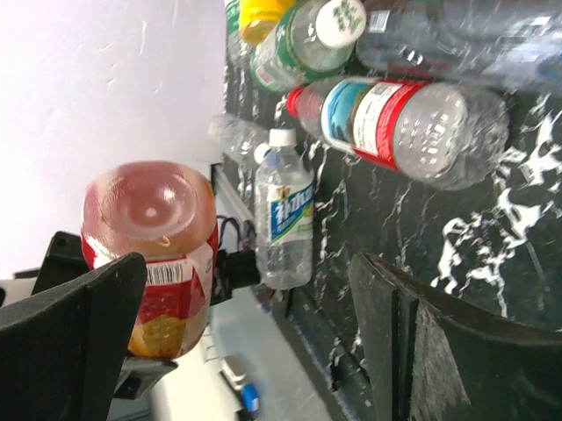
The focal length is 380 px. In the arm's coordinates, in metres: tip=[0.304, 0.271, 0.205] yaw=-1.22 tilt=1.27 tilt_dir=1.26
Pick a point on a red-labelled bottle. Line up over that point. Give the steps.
Red-labelled bottle: at (150, 205)
Going straight down, the gripper lands at: (548, 214)
Error right in the image ≈ -0.065 m
Error up in the image ≈ 0.010 m
Image right, in the arm's axes = (cos(yaw), sin(yaw)) = (cos(-1.22), sin(-1.22)) = (0.344, -0.939)
Image up, in the arm's axes = (-sin(yaw), cos(yaw)) = (0.939, 0.344)
Move = error right * image right + error up * image up = -0.065 * (0.344, -0.939) + 0.010 * (0.939, 0.344) = (-0.013, 0.064) m
Target = tip + move = (0.304, 0.271) + (-0.013, 0.064) = (0.291, 0.335) m
Distance to move = sqrt((-0.013)^2 + 0.064^2) = 0.065 m
Lined up already (within 0.02 m)? 0.065 >= 0.02, so no
